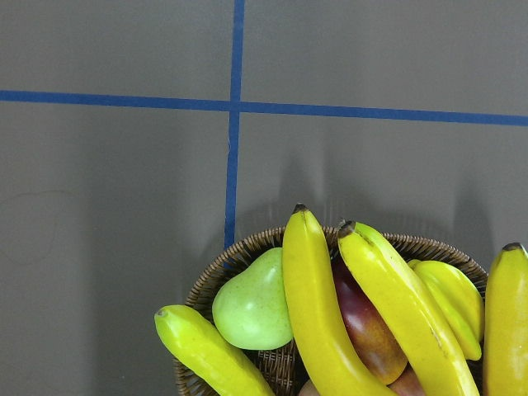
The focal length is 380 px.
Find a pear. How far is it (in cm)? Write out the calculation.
Location: (252, 300)
Endpoints: (245, 269), (255, 350)
Size in pixels = sqrt((255 - 245)^2 + (350 - 269)^2) = 82 px
Physical size: about 6.6 cm
Distance = focal length * physical size / size in pixels = 380 * 6.6 / 82 = 30.6 cm
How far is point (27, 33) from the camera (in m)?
0.365
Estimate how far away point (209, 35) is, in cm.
37.4
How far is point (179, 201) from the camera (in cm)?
37.8
